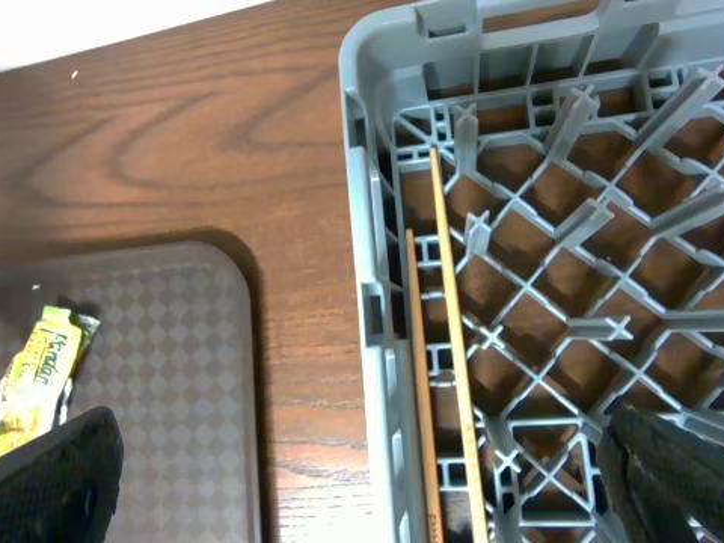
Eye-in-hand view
(1) From where this photo was taken, how far away is point 450,401, in millimetres? Number only.
Solution: 300
(2) Find the distance between point 438,421 and the camera. I need it in millimetres. Number only.
Solution: 301
(3) Determine the distance from point 438,421 to point 450,401. I need it in millimetres. Number only.
Solution: 14
(4) Need depth of point 712,214 from the camera. I need it in millimetres. Number only.
Solution: 232
(5) depth from camera for point 477,474
I need it in millimetres. Number only.
Solution: 280
(6) How far from the camera would you say point 175,70 is, in millimetres? Number only.
Solution: 380
